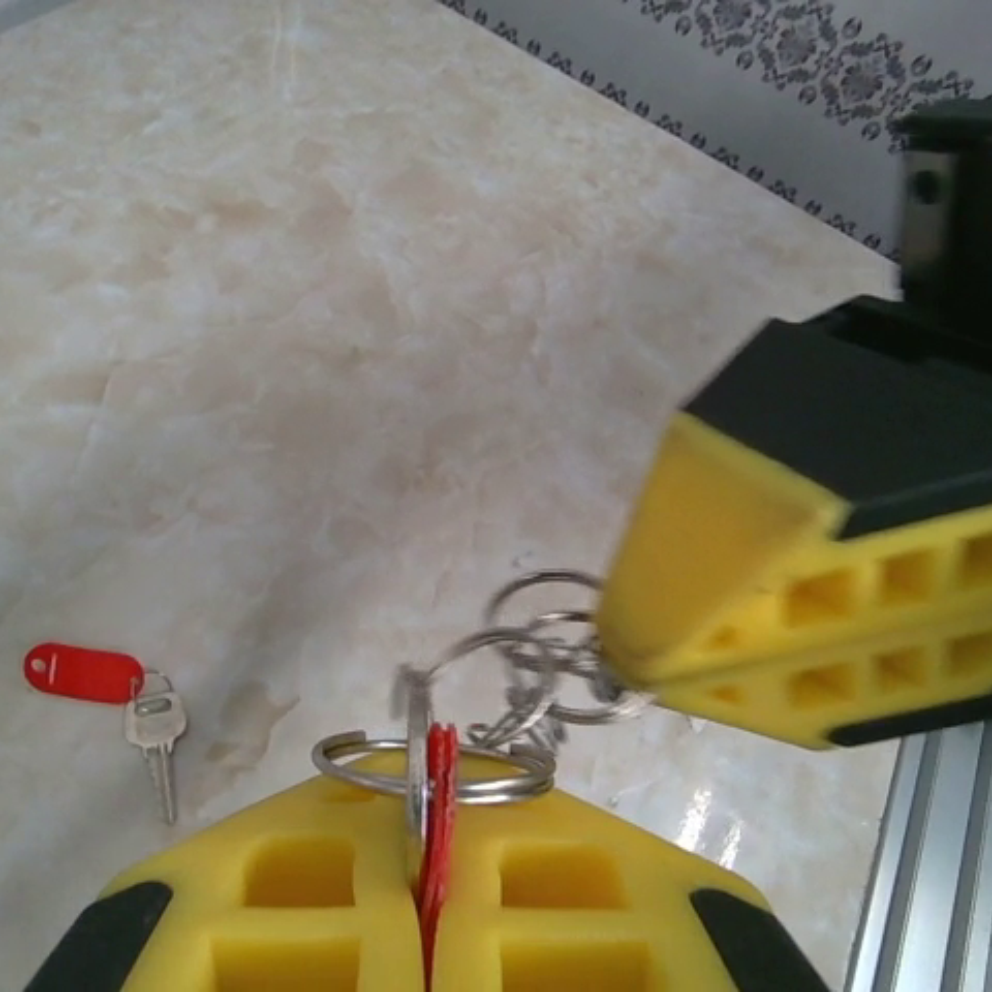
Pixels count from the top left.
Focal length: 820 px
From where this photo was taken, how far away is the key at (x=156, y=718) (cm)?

34.2 cm

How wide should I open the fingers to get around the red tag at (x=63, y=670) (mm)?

21 mm

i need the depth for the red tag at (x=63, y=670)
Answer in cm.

33.5 cm

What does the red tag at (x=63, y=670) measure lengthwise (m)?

0.048 m

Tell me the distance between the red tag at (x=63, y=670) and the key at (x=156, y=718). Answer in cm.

4.3 cm

